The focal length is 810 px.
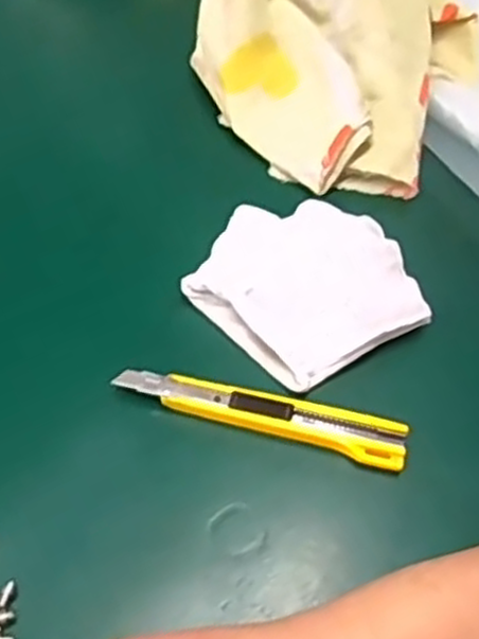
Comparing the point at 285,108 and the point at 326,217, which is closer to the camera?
the point at 326,217

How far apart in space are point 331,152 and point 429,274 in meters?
0.090

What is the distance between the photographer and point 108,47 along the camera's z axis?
574 mm

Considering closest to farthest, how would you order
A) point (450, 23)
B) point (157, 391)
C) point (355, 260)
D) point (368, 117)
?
point (157, 391)
point (355, 260)
point (368, 117)
point (450, 23)

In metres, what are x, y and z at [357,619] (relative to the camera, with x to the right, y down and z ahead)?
(0.038, 0.096, 0.251)

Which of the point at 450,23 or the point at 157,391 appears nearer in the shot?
the point at 157,391

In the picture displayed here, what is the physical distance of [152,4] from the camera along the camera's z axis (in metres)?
0.588

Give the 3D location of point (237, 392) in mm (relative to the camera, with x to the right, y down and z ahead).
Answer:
(-1, 34, 372)

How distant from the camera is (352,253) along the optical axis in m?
0.417

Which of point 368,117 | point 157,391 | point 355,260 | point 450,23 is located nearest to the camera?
point 157,391

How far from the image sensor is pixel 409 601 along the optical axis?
0.846 ft

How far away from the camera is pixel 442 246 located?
1.503 feet

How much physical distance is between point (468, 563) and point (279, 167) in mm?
274

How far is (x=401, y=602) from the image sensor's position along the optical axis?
0.845ft

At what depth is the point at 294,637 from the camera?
0.797 feet

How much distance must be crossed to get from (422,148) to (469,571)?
286mm

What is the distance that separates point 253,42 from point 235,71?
0.068ft

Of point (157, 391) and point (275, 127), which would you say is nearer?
point (157, 391)

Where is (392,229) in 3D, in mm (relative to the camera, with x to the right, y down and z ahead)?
(90, -53, 469)

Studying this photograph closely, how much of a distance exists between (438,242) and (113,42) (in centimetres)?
27.4

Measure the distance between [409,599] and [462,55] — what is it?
0.389 m

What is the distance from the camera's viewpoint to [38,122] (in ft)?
1.824

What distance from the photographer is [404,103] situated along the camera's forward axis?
482mm
